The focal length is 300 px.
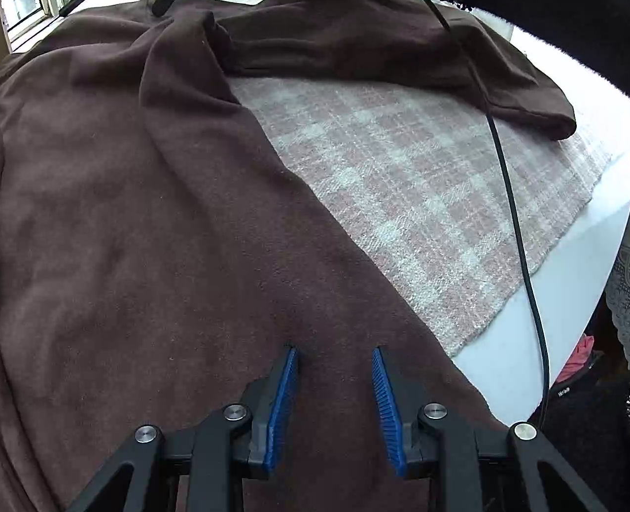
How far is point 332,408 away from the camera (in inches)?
4.26

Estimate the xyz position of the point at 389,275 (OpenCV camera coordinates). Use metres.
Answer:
(0.036, 0.010, 0.144)

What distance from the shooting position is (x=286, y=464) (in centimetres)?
9.9

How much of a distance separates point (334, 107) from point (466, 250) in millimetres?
121

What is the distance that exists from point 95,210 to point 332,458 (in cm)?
16.7

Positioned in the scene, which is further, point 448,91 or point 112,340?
point 448,91

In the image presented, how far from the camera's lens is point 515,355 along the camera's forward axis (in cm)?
13.8

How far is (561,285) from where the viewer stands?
6.27 inches

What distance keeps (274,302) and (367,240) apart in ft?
0.186

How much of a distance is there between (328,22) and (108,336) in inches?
9.89

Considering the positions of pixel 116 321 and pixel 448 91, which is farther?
pixel 448 91

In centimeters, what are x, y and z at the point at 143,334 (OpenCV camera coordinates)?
(-7.6, 3.3, 11.4)

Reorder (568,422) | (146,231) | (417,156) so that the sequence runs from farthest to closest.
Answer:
(568,422), (417,156), (146,231)

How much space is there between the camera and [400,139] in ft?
0.578

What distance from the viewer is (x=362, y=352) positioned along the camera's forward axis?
11.8cm

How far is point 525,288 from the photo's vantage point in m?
0.153

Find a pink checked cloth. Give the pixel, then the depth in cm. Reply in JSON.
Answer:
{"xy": [414, 176], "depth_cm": 16.7}

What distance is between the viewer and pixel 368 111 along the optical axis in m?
0.182

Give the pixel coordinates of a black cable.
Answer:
(510, 197)
